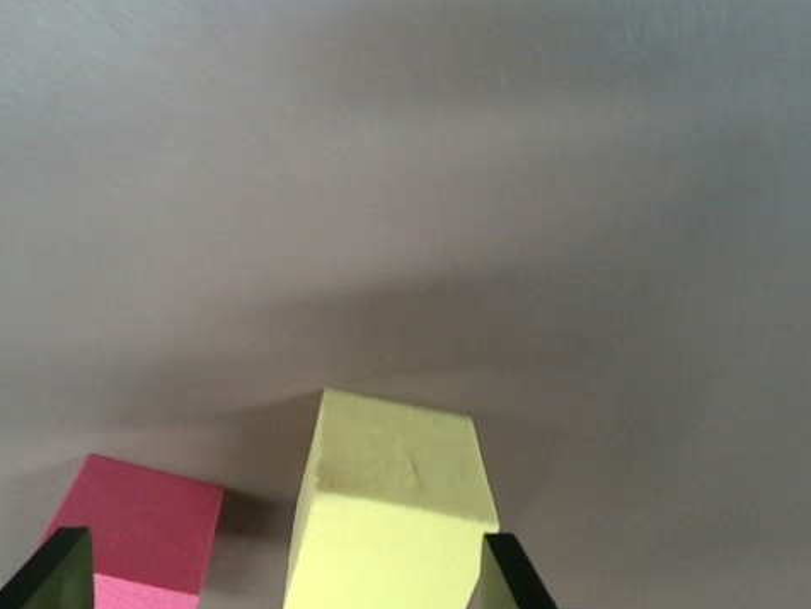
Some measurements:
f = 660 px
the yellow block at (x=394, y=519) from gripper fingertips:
0.051 m
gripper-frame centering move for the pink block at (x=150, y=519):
0.060 m left / 0.025 m down
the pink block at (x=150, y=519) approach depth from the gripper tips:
0.093 m
